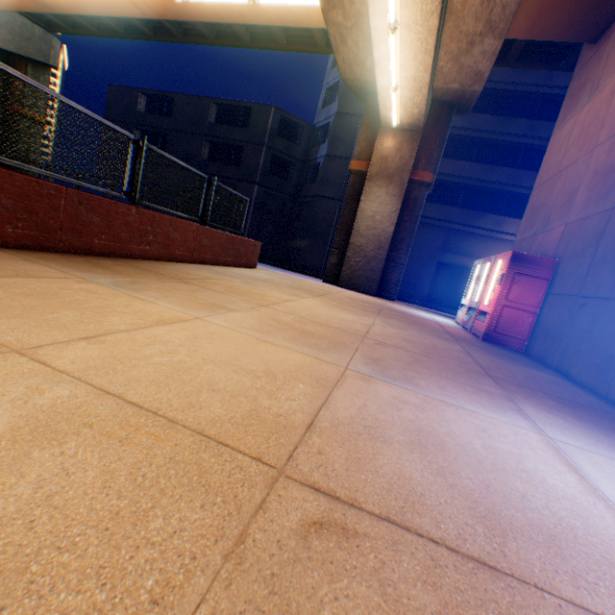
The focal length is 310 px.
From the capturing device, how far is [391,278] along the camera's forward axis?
12055 millimetres

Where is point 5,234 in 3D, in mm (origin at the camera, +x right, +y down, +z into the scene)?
(-3753, -901, 3818)

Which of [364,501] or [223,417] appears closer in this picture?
[364,501]

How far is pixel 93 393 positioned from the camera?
1.37m

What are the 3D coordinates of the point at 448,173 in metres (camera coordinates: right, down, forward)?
(9.59, -9.13, 20.94)

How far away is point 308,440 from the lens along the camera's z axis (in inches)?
56.2

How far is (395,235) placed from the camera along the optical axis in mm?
11883

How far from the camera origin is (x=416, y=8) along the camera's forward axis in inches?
245

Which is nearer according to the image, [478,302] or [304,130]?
[478,302]

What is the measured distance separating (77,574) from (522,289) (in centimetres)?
781

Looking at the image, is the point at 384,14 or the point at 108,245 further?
the point at 384,14

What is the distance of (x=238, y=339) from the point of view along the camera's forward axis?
8.61 feet

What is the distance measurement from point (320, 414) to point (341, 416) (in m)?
0.13

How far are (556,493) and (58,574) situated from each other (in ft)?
6.54

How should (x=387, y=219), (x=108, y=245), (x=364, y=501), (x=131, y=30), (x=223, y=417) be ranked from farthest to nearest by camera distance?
1. (x=131, y=30)
2. (x=387, y=219)
3. (x=108, y=245)
4. (x=223, y=417)
5. (x=364, y=501)

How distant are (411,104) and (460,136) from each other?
14.1m

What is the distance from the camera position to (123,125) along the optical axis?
2806 centimetres

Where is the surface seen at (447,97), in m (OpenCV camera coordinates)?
(4.67, -7.01, 10.27)

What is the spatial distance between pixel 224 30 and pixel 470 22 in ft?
36.8

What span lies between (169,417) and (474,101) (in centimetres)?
1298

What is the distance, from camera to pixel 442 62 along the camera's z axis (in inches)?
330

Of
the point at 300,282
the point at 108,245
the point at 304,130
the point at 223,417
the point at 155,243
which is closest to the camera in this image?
the point at 223,417

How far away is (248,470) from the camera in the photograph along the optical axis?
3.75ft
